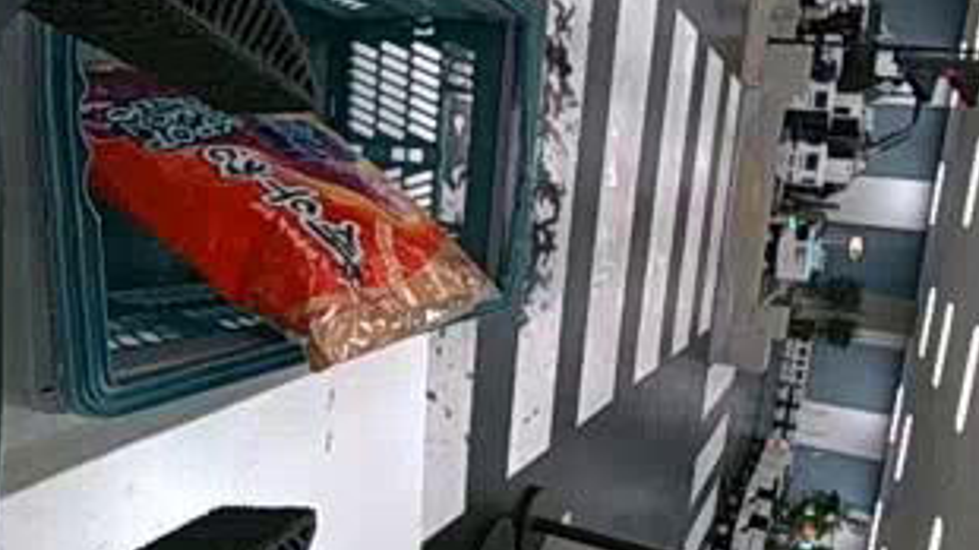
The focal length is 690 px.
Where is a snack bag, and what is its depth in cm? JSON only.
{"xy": [251, 191], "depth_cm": 28.7}
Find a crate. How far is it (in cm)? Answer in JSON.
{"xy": [424, 33], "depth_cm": 47.3}
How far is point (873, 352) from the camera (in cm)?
1300.3
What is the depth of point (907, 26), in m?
12.247
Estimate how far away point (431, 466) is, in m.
2.174
